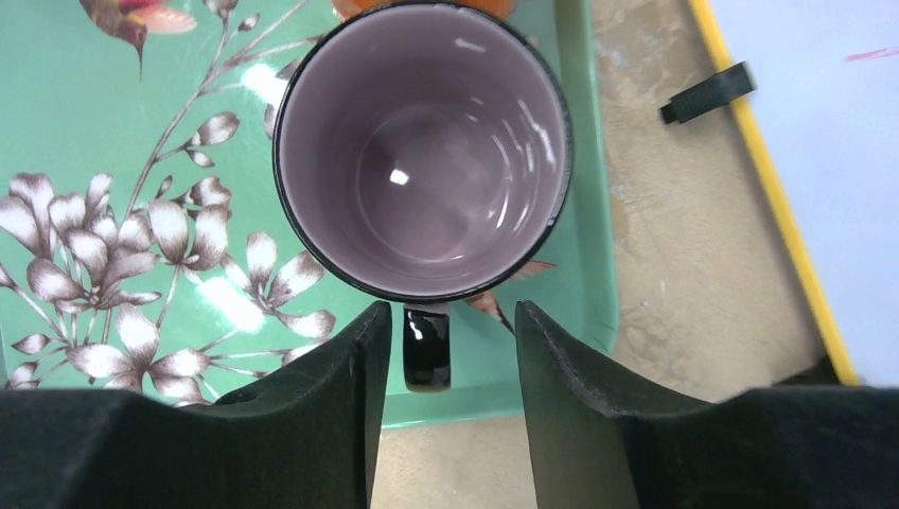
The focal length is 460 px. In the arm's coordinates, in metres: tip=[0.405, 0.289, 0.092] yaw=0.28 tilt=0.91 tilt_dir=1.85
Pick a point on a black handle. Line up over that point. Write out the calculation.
Black handle: pixel (425, 322)
Going straight down, the gripper lands at: (453, 308)
Error right in the picture: about -0.009 m
Error up in the picture: about -0.005 m
Picture right, in the arm's axes = (cos(yaw), sin(yaw)) = (cos(0.28), sin(0.28)) = (0.961, 0.276)
Picture up, in the arm's axes = (-sin(yaw), cos(yaw)) = (-0.276, 0.961)
Move = error right * picture right + error up * picture up = -0.009 * (0.961, 0.276) + (-0.005) * (-0.276, 0.961) = (-0.007, -0.007) m
New position = tip + move = (0.405, 0.289) + (-0.007, -0.007) = (0.398, 0.282) m
Length of the move = sqrt((-0.007)^2 + (-0.007)^2) = 0.010 m
Lined up already (within 0.02 m)? 0.010 < 0.02, so yes
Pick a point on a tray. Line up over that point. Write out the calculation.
Tray: pixel (136, 143)
Going straight down, the gripper lands at: (453, 308)
Error right in the picture: about -0.153 m
Error up in the picture: about 0.072 m
Picture right, in the arm's axes = (cos(yaw), sin(yaw)) = (cos(0.28), sin(0.28)) = (0.961, 0.276)
Picture up, in the arm's axes = (-sin(yaw), cos(yaw)) = (-0.276, 0.961)
Move = error right * picture right + error up * picture up = -0.153 * (0.961, 0.276) + 0.072 * (-0.276, 0.961) = (-0.167, 0.027) m
New position = tip + move = (0.405, 0.289) + (-0.167, 0.027) = (0.238, 0.316) m
Length of the move = sqrt((-0.167)^2 + 0.027^2) = 0.169 m
Lined up already (within 0.02 m)? 0.169 >= 0.02, so no
